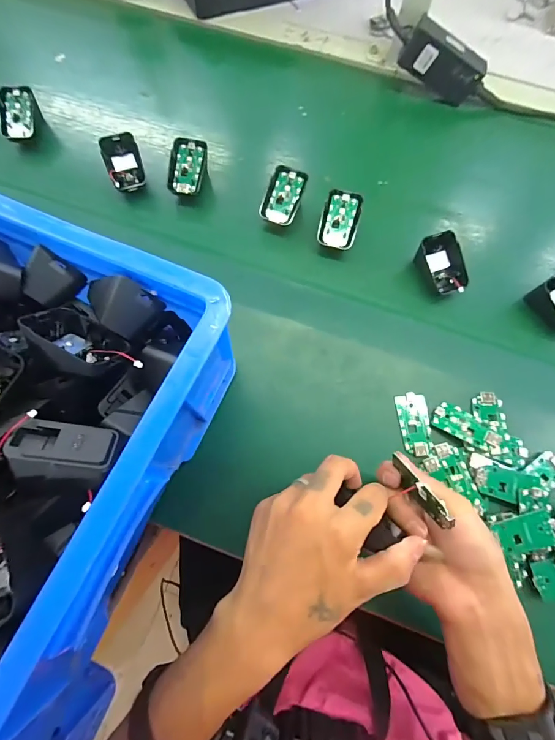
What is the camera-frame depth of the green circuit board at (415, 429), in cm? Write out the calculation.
Edge pixels: (408, 392), (421, 458)
Actual size parallel to the image plane ≈ 7.1 cm
Size in pixels = √((421 − 408)² + (458 − 392)²) = 67 px
Focal length ≈ 350 px
Distance from the camera = focal length × actual size / size in pixels = 350 × 7.1 / 67 = 37.1 cm
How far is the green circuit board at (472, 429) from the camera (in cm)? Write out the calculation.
Edge pixels: (433, 410), (500, 445)
Actual size parallel to the image plane ≈ 7.8 cm
Size in pixels = √((500 − 433)² + (445 − 410)²) = 76 px
Distance from the camera = focal length × actual size / size in pixels = 350 × 7.8 / 76 = 35.9 cm
